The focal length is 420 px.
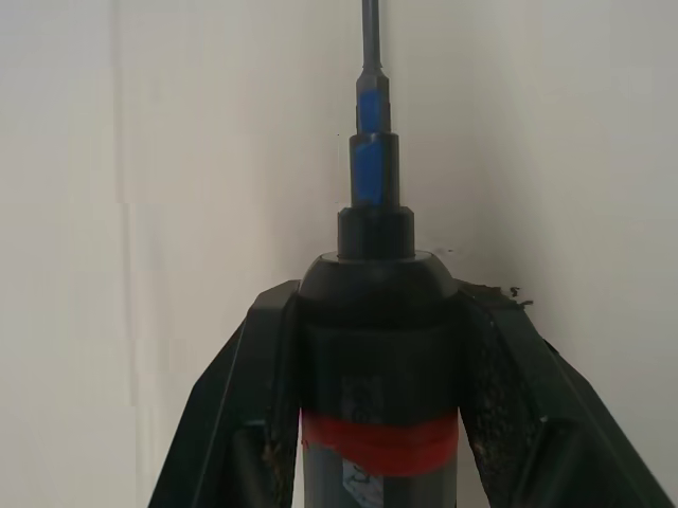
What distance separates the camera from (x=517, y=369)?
6.2cm

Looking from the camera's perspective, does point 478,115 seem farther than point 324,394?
Yes

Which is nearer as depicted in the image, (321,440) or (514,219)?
(321,440)

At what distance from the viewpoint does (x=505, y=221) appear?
4.23 inches

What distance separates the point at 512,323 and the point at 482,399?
0.048ft

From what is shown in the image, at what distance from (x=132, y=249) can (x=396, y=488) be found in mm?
145

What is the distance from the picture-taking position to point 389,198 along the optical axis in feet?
0.28

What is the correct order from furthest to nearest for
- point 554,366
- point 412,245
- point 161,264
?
1. point 161,264
2. point 412,245
3. point 554,366

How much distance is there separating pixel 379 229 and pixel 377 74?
3.1 centimetres

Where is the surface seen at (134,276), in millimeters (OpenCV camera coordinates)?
(-86, 9, 175)

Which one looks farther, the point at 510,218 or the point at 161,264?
the point at 161,264

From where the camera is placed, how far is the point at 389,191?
0.276ft

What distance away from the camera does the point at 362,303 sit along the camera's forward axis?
76 mm

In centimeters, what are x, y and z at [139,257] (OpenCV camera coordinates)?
(-8.3, 0.1, 17.3)

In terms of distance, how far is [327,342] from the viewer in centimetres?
7.8

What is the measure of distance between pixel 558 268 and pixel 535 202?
0.058 feet

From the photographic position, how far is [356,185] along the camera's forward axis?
8.4 cm

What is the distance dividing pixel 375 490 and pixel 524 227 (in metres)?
0.07

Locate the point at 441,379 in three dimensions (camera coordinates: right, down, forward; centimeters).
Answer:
(1.9, 2.3, 7.7)

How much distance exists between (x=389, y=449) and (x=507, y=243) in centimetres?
6.0

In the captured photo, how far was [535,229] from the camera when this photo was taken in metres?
0.10

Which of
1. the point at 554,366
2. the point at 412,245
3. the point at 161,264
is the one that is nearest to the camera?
the point at 554,366

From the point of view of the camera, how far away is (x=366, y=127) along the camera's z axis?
83mm
